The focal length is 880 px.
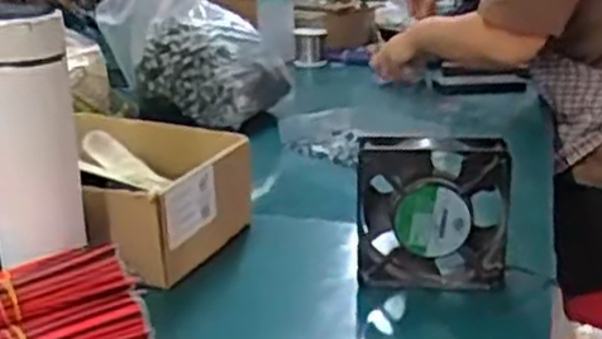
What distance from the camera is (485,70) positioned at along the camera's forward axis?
4.974ft

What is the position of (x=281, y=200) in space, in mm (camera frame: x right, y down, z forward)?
(-20, 32, 917)

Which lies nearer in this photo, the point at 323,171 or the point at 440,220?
the point at 440,220

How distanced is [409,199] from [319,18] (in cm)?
113.7

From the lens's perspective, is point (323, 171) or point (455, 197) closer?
point (455, 197)

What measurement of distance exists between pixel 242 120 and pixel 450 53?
38.6cm

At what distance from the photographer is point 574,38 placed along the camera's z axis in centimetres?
128.1

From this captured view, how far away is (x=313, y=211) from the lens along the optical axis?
879 mm

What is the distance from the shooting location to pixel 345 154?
42.90 inches

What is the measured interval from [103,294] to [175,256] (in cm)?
17.9

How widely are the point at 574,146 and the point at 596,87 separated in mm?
94

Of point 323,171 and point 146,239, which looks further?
point 323,171

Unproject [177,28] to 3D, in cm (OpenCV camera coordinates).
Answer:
(-17.3, -20.0, 127.4)

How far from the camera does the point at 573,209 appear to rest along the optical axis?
131.1 cm

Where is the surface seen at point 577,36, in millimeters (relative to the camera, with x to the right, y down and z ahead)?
(404, -195, 1275)

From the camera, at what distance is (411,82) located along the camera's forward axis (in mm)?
1525

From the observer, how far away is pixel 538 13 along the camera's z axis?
123.9 cm

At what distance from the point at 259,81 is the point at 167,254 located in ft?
1.748

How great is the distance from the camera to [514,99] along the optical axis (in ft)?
4.600

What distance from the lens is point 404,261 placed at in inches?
28.24

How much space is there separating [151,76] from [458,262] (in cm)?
70.3
